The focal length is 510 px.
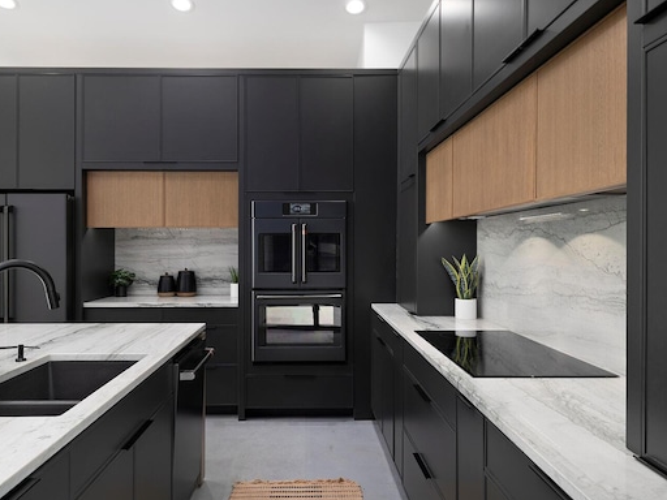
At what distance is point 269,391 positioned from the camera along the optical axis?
386 centimetres

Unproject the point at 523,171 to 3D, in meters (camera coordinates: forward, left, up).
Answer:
(1.80, -0.66, 0.28)

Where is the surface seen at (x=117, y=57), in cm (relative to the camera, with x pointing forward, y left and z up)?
(447, 194, 173)

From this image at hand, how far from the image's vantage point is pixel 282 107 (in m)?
3.90

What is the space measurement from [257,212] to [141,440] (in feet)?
7.61

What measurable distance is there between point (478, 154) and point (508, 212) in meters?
0.51

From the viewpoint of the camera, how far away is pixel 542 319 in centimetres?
233

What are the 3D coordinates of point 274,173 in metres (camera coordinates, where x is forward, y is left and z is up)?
(3.89, 0.46, 0.59)

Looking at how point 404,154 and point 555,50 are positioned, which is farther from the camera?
point 404,154

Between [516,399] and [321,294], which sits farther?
[321,294]

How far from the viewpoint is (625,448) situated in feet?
3.44

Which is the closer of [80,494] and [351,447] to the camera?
[80,494]

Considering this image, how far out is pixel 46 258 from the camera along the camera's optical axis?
12.0 feet

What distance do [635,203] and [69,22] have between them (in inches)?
175

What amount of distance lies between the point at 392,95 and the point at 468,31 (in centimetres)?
183

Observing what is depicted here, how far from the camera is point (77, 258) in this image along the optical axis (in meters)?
3.80

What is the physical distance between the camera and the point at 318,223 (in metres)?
3.86

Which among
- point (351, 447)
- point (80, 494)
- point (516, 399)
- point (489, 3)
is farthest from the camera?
point (351, 447)

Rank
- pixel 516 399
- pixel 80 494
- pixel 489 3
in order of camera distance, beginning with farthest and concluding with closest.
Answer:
pixel 489 3
pixel 516 399
pixel 80 494

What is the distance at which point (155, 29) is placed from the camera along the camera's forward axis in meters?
4.15

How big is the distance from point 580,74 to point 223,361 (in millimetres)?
3188

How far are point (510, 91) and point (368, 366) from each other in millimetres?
2517

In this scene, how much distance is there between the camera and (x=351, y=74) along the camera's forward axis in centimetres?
392
